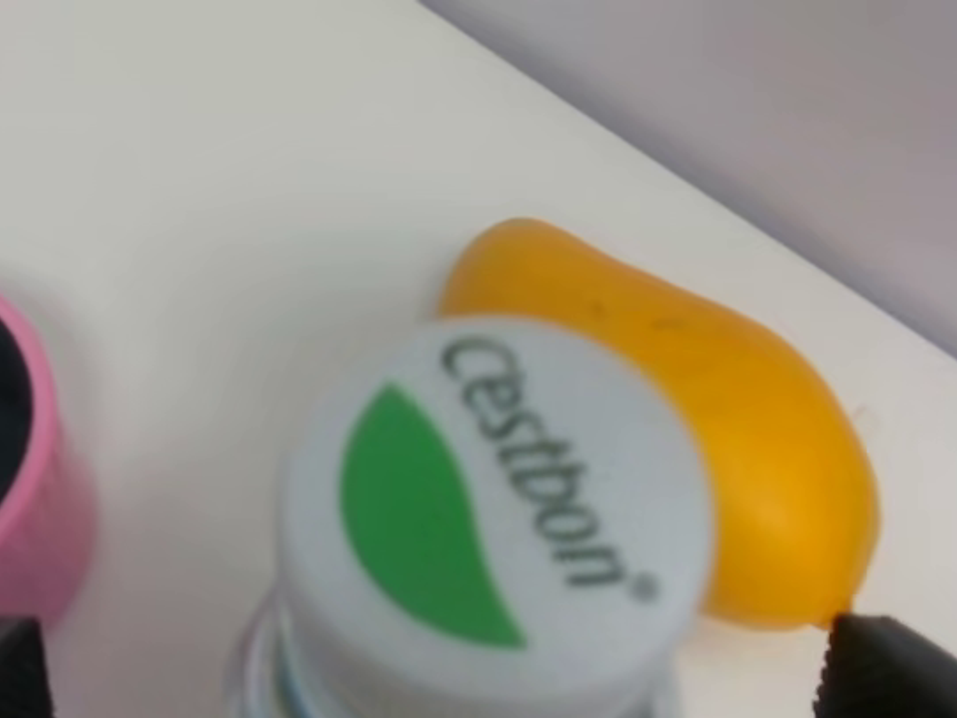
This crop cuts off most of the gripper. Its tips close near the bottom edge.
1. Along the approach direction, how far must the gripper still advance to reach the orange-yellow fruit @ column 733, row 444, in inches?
4.4 inches
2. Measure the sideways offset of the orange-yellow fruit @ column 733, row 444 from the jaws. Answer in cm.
right 6.9 centimetres
